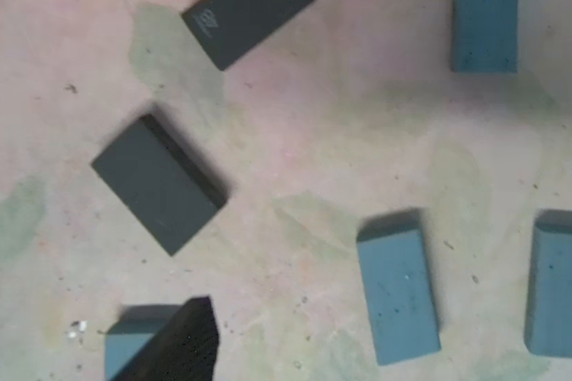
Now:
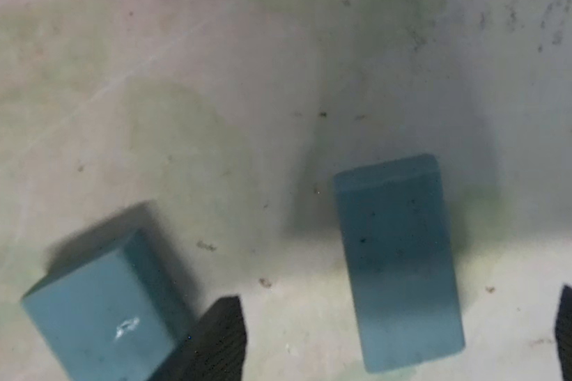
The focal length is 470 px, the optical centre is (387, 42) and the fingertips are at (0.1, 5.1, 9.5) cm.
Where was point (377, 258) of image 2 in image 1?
[555, 281]
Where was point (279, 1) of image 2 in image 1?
[528, 115]
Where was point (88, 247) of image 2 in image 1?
[391, 224]
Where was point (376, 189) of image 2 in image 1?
[564, 238]
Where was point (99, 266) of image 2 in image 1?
[406, 236]
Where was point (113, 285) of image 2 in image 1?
[410, 250]
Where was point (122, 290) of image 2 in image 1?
[414, 254]
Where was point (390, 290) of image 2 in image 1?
[557, 303]
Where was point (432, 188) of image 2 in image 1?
out of view
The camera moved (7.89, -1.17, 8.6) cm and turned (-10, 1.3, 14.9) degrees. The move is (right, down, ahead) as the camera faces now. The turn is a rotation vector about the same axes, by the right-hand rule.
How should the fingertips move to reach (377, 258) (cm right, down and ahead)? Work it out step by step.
Same point in image 1: (555, 281)
Lens distortion: small
Without the rotation = (555, 281) rotated by (10, -1.3, -14.9) degrees = (575, 140)
Shift in x = 575 - 377 = 198 px
Pixels from centre = 575 - 387 = 188 px
Depth = (focal length * move right - pixels from centre * move ahead) / shift = (470 * 7.89 - 188 * 8.6) / 198 = (3708.3 - 1616.8) / 198 = 2091.5 / 198 = 10.6 cm
Right of the camera ≈ -0.2 cm
Down from the camera ≈ 4.5 cm
From the fingertips = (right, down, depth) - fingertips = (-0.2, 4.5, 10.6) - (0.1, 5.1, 9.5) = (-0.3, -0.6, 1.1) cm
If I closed now, would that point be between the fingertips? maybe
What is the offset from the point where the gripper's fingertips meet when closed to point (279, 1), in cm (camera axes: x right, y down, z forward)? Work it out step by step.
Same point in image 1: (528, 115)
Lens distortion: small
Without the rotation = (528, 115) rotated by (10, -1.3, -14.9) degrees = (519, -4)
Shift in x = 519 - 279 = 240 px
Pixels from centre = 519 - 387 = 132 px
Depth = (focal length * move right - pixels from centre * move ahead) / shift = (470 * 7.89 - 132 * 8.6) / 240 = (3708.3 - 1135.2) / 240 = 2573.1 / 240 = 10.7 cm
Right of the camera = (x - centre x) * depth / focal length = (279 - 387) * 10.7 / 470 = -2.5 cm
Down from the camera = (y - centre y) * depth / focal length = (1 - 42) * 10.7 / 470 = -0.9 cm
From the fingertips = (right, down, depth) - fingertips = (-2.5, -0.9, 10.7) - (0.1, 5.1, 9.5) = (-2.6, -6.0, 1.2) cm
If I closed now, would that point be between the fingertips? no
